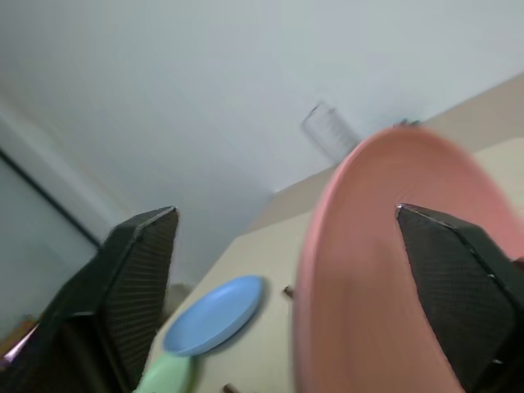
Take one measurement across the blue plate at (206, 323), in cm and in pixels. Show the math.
Real span ≈ 20.6 cm
Opposite edges: (168, 350), (263, 284)
Apparent span = √((263 - 168)² + (350 - 284)²) = 116 px
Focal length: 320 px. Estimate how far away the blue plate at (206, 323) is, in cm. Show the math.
Depth = focal length · real span / apparent span = 320 · 20.6 / 116 = 56.8 cm
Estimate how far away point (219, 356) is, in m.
0.488
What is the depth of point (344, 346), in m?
0.093
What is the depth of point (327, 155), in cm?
81.4
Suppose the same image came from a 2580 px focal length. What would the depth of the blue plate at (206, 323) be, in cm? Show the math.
Depth = focal length · real span / apparent span = 2580 · 20.6 / 116 = 458.2 cm
